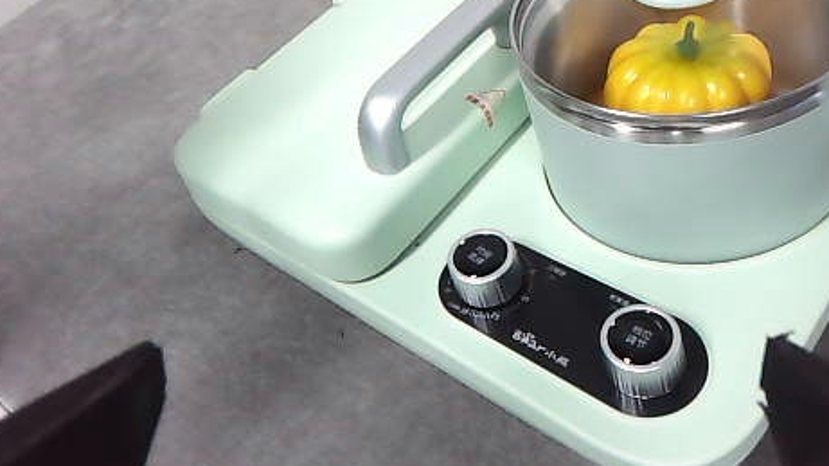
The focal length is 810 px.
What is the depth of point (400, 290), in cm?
40.3
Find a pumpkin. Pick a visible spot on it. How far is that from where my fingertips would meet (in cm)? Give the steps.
Where the fingertips would meet: pixel (468, 366), depth ≈ 12.3 cm
Pumpkin: pixel (686, 71), depth ≈ 38.9 cm
Ahead = object depth - fingertip depth = 38.9 - 12.3 = 26.6 cm
Right of the fingertips ≈ 10.6 cm
Down from the fingertips ≈ -7.8 cm
Distance = √(ahead² + right² + down²) = √(26.6² + 10.6² + (-7.8)²) = 29.7 cm
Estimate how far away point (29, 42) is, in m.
0.804
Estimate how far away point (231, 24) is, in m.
0.738
